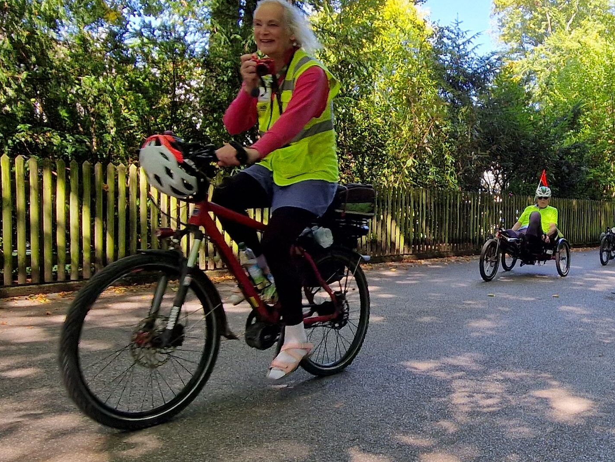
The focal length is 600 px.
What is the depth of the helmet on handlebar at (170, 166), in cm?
266.0
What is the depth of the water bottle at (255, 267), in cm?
324.2
